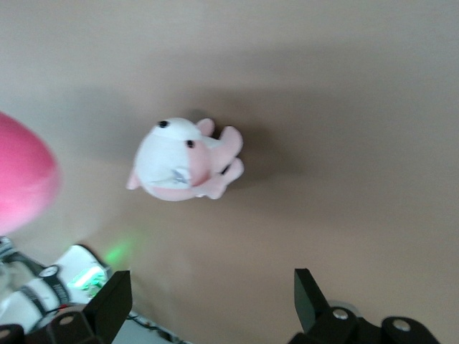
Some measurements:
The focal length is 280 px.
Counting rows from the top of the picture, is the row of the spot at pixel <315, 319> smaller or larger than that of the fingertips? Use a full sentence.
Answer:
The row number is larger for the spot at pixel <315, 319>.
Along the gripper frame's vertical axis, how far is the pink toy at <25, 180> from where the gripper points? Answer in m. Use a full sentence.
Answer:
For the arm to point straight at the pink toy at <25, 180>, its up/down shift in the end effector's frame is 0.046 m up.
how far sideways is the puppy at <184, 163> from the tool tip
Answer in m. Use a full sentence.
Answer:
For the fingers to line up with the puppy at <184, 163>, the hand should shift 0.046 m to the left.
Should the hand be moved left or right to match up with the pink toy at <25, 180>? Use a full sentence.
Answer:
From the hand's current position, the pink toy at <25, 180> is to the left.
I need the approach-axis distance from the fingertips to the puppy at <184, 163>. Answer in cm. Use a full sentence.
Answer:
The approach-axis offset between the TCP and the puppy at <184, 163> is 19.2 cm.
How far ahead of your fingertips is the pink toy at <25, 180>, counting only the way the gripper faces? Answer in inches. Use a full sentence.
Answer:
Along the gripper's pointing direction, the pink toy at <25, 180> lies ahead of the fingertips by 2.9 in.
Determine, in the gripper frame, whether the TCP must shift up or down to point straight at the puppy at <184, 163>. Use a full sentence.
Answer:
For pointing at the puppy at <184, 163>, the required vertical shift in the gripper frame is up.
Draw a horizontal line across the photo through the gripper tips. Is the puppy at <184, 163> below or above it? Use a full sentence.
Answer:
In the photo, the puppy at <184, 163> is above the gripper tips.
